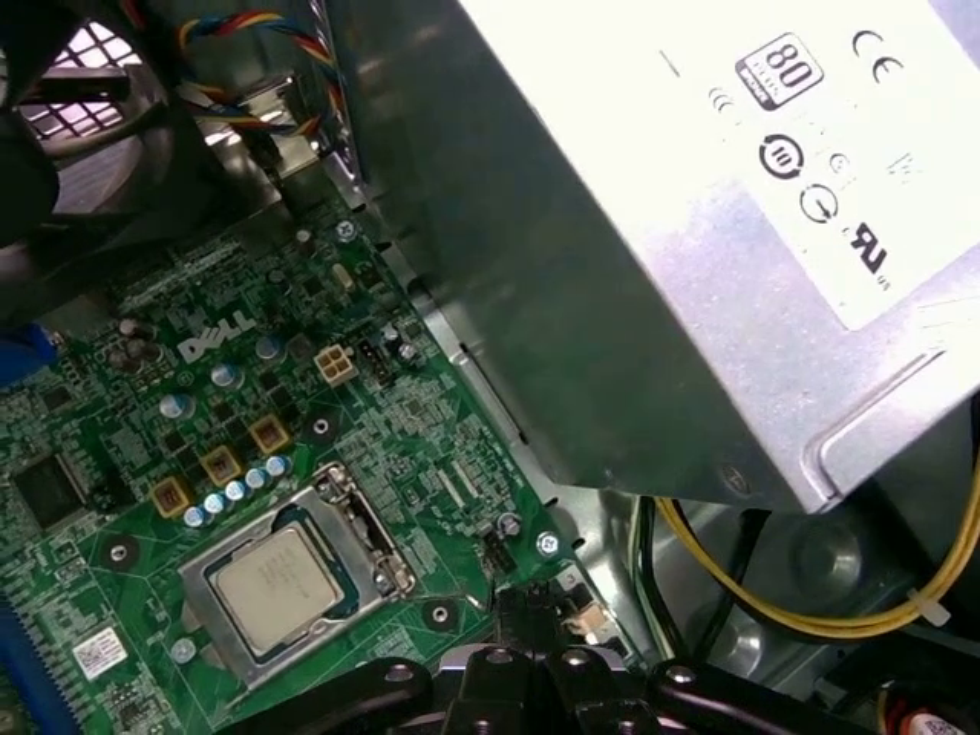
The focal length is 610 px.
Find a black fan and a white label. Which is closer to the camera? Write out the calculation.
Black fan: at (94, 202), depth ≈ 14.9 cm
White label: at (100, 651), depth ≈ 18.9 cm
Depths: 14.9 < 18.9
Answer: black fan
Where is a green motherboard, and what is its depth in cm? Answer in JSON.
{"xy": [264, 397], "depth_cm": 20.8}
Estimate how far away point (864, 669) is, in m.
0.205
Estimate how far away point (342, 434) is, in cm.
20.8
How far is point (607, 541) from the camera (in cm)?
22.1
